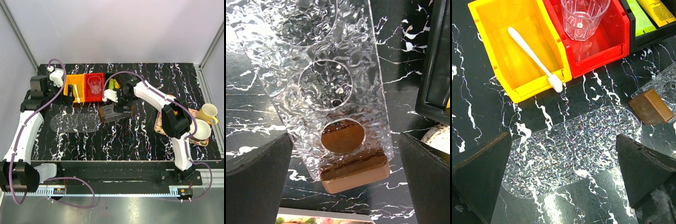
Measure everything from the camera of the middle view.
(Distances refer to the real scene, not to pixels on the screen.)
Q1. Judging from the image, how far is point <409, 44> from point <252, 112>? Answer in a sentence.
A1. The direct distance between point <409, 44> and point <252, 112> works out to 7.0 inches.

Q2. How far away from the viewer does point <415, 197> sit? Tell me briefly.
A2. Point <415, 197> lies at roughly 4.4 inches from the camera.

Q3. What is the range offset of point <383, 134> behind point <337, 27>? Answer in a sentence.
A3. The distance from the camera to point <383, 134> exceeds that to point <337, 27> by 1.6 inches.

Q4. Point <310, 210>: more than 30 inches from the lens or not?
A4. No.

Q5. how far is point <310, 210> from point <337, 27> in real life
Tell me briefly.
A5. The estimated distance from point <310, 210> to point <337, 27> is 11.1 inches.

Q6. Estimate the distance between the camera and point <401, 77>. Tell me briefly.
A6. Looking through the camera, point <401, 77> is about 7.7 inches away.

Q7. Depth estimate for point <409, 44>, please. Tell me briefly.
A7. The depth at point <409, 44> is 7.0 inches.

